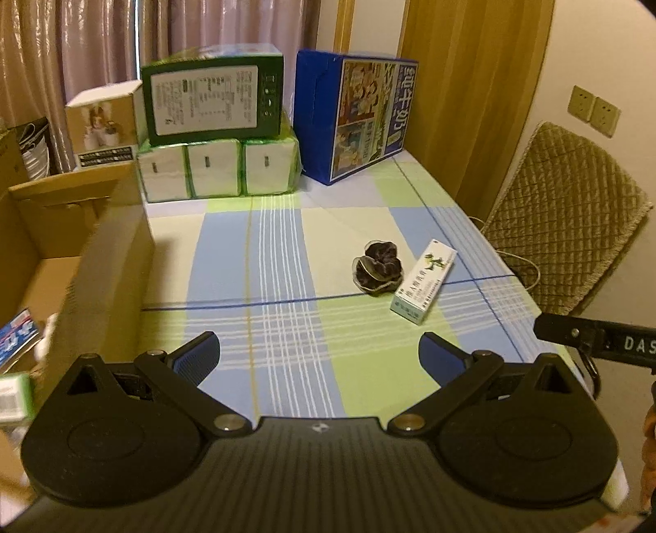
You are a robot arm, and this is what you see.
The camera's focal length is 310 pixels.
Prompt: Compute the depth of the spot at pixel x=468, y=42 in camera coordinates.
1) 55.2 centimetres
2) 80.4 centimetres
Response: 1)

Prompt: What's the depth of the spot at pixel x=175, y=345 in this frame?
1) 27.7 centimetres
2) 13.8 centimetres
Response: 1)

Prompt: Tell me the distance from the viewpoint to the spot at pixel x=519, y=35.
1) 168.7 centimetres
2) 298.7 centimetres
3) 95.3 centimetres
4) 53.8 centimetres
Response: 4)

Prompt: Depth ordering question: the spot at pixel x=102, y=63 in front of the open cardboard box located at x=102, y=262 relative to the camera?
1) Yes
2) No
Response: 2)

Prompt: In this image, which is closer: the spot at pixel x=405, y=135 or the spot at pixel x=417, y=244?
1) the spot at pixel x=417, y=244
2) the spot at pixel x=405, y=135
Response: 1)

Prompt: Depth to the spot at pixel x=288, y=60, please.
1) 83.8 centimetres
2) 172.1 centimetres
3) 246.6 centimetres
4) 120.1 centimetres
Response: 4)

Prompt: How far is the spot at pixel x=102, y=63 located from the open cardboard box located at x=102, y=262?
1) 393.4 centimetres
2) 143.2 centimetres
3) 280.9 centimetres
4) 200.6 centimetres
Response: 2)

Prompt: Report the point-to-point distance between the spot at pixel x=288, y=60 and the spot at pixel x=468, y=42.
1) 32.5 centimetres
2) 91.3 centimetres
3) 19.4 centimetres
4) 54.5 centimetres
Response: 2)

